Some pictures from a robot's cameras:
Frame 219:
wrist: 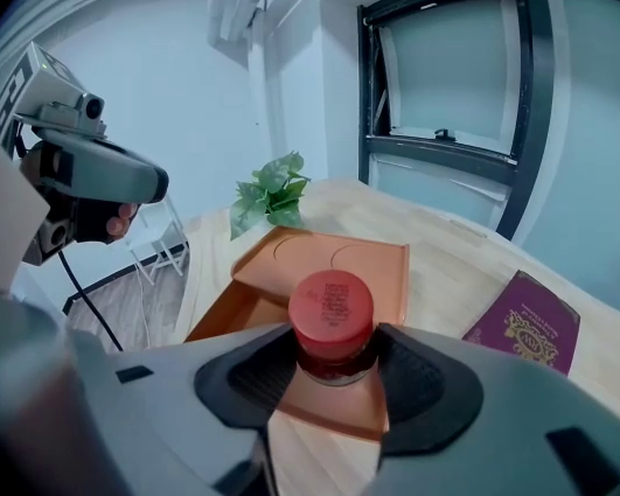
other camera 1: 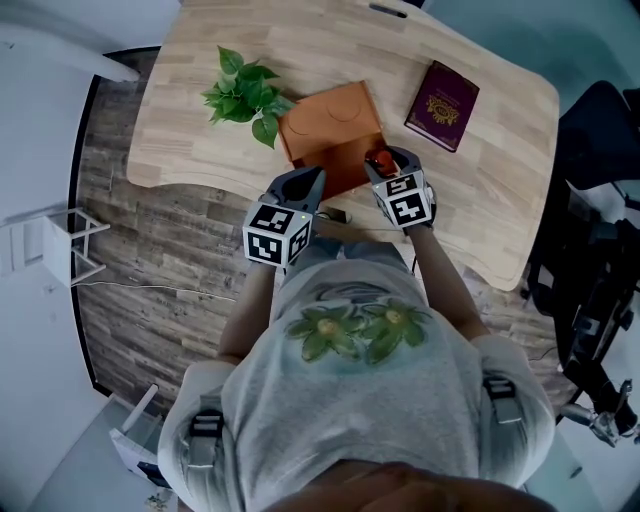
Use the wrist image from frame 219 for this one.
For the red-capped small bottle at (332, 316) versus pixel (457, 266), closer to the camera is the red-capped small bottle at (332, 316).
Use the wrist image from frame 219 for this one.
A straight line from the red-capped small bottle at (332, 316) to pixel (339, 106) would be forty-five inches long.
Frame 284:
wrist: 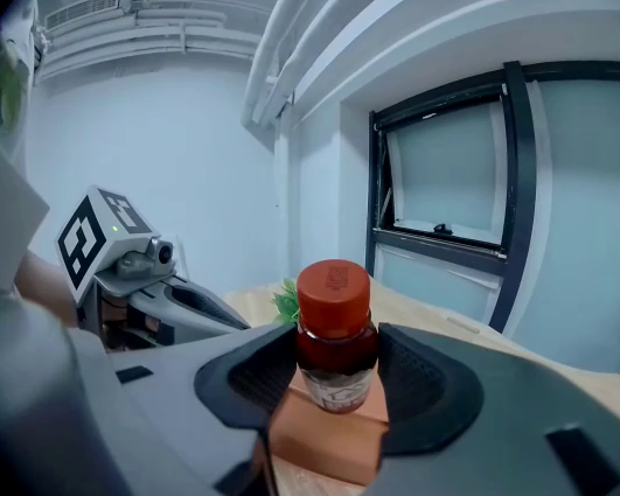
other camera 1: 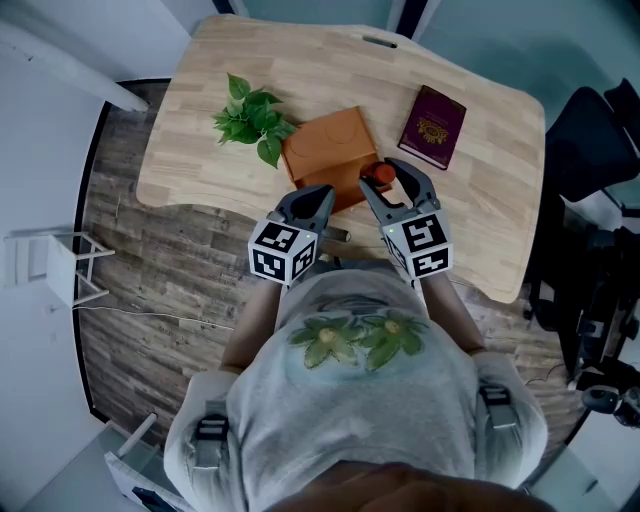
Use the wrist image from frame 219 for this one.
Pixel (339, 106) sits thirty-three inches from the camera.
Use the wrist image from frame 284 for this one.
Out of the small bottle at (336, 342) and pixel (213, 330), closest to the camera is the small bottle at (336, 342).
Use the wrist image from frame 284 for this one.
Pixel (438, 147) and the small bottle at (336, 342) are forty-nine inches apart.
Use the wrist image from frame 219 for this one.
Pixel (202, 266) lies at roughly sixteen inches from the camera.
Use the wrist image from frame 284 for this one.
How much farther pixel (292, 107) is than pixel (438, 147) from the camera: twenty-three inches.
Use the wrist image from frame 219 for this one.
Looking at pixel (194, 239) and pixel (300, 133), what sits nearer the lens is pixel (194, 239).
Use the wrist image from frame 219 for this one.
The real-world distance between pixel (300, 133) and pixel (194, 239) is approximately forty-two inches.
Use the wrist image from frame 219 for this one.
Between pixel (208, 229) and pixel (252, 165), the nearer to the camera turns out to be pixel (208, 229).
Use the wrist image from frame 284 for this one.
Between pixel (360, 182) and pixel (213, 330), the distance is forty-eight inches.
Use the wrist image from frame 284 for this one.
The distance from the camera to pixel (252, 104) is fifty inches.
